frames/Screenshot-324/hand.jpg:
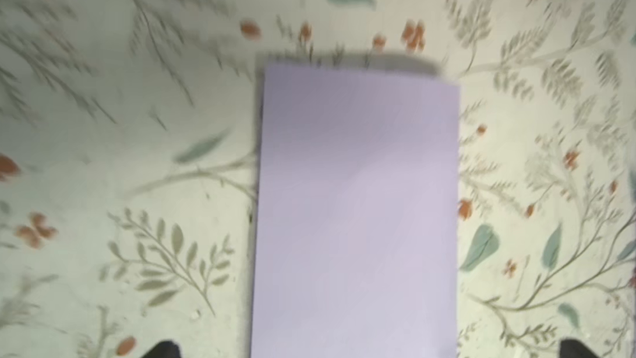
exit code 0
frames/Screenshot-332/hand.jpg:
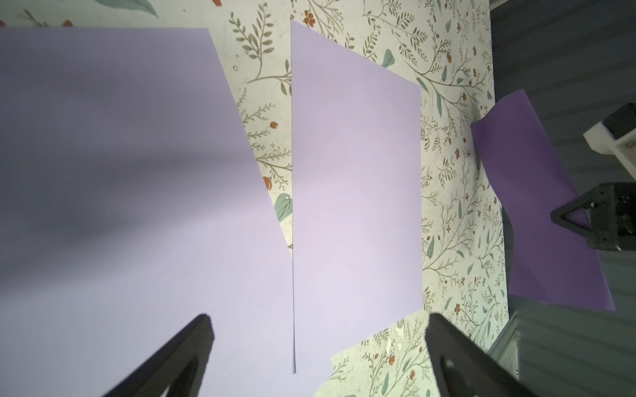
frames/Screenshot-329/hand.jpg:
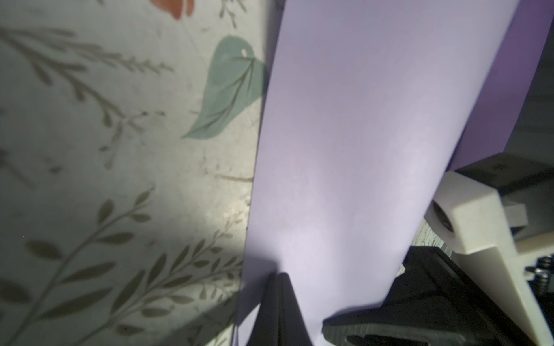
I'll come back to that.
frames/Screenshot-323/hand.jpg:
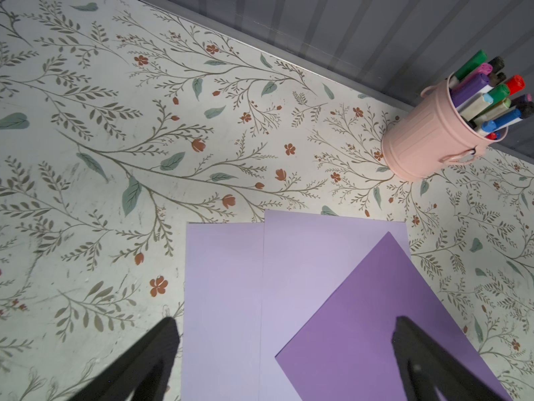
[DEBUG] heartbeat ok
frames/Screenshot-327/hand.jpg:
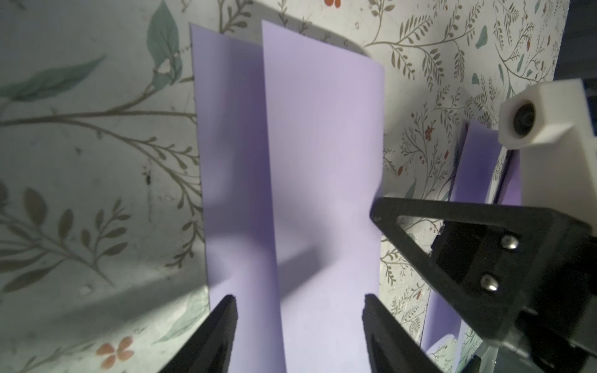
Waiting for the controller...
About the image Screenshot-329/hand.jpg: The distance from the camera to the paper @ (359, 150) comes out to 0.08 metres.
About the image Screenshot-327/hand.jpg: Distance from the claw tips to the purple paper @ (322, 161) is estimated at 0.07 metres.
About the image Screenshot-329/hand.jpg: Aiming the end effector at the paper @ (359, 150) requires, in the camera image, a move up.
